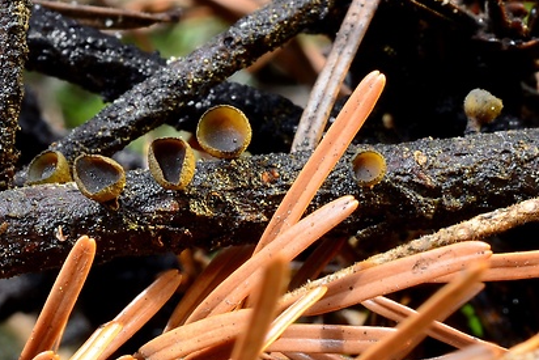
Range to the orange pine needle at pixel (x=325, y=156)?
6.2 cm
